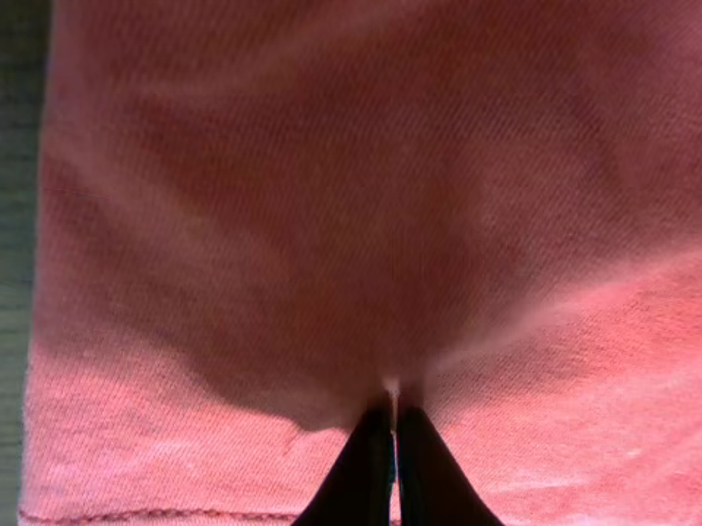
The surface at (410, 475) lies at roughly 7 centimeters from the camera.
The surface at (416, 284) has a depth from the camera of 8 centimeters.
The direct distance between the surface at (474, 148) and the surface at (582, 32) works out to 2 centimeters.
